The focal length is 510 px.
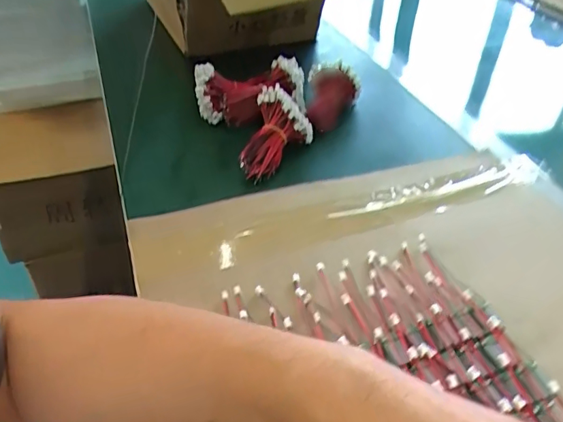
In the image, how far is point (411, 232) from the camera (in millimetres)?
462

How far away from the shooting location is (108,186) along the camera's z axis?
958 millimetres

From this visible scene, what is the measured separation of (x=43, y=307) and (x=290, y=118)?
315 mm

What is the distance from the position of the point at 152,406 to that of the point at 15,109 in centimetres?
97.4

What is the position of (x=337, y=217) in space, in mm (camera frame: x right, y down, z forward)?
(53, 6, 483)

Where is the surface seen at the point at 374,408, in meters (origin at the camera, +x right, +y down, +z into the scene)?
(0.041, 0.087, 0.222)

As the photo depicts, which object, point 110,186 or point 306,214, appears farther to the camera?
point 110,186

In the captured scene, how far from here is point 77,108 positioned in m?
1.073

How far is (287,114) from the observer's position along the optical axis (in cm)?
54.3

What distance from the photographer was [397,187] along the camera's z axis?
1.682ft

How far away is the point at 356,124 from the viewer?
2.047 feet

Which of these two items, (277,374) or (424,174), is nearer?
(277,374)

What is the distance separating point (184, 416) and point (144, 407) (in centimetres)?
2.5

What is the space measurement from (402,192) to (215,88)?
0.243 meters

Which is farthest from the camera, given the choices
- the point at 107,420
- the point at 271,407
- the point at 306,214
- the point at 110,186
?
the point at 110,186

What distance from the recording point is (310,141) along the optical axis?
0.565 metres

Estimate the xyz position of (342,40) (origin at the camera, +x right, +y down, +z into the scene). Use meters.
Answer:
(0.098, -0.273, 0.812)

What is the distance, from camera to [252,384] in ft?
0.812

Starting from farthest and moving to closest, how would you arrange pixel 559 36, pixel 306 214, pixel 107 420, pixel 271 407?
pixel 559 36
pixel 306 214
pixel 107 420
pixel 271 407

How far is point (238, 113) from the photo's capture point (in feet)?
1.908

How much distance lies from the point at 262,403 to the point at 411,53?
1.451 metres

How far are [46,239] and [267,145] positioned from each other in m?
0.753
